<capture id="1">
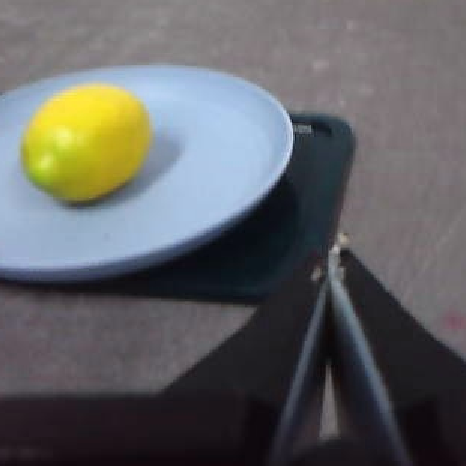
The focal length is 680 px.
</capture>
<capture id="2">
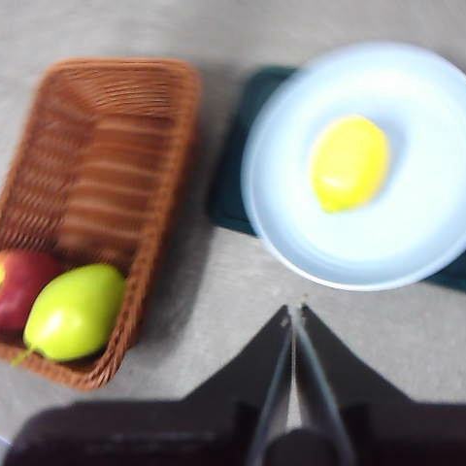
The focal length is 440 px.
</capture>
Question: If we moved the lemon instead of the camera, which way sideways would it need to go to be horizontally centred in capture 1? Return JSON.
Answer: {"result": "right"}

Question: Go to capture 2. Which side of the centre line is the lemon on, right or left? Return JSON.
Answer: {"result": "right"}

